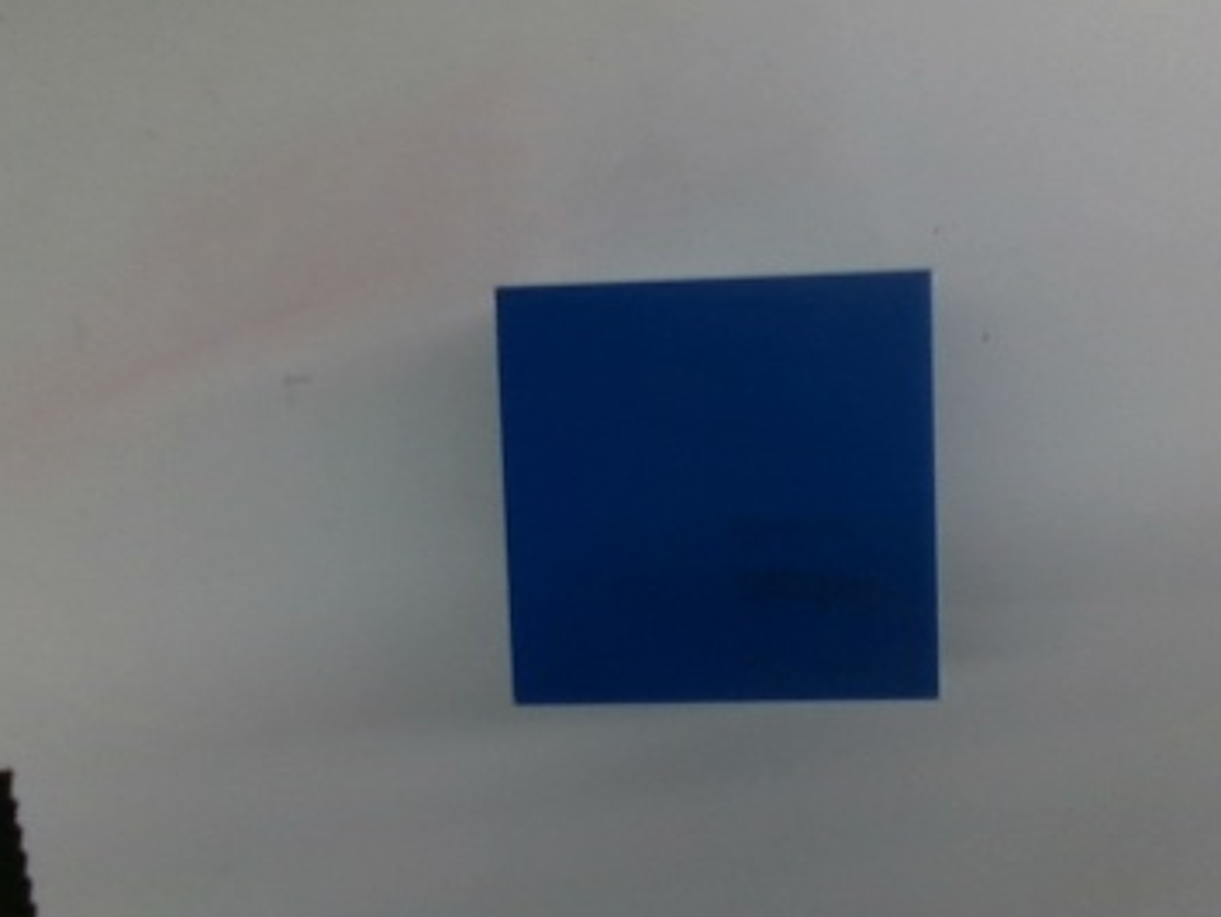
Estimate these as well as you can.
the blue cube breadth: 0.046 m
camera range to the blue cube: 0.168 m
